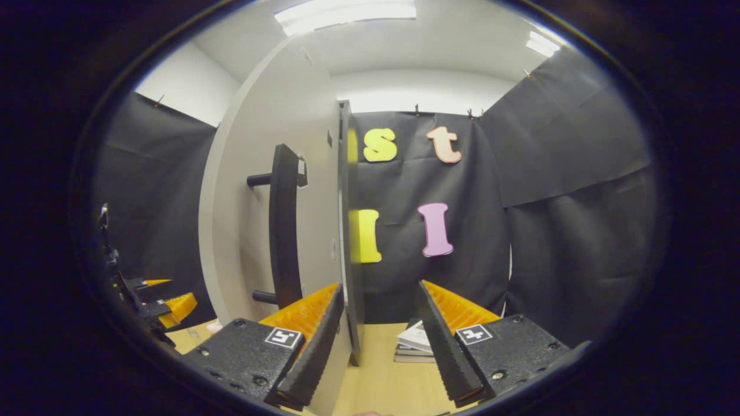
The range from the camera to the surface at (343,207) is 0.418 metres.
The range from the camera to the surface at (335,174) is 0.419 metres.
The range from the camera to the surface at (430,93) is 1.071 metres.
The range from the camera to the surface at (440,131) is 0.968 metres.
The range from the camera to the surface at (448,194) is 0.867 metres.
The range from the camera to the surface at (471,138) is 0.897 metres.
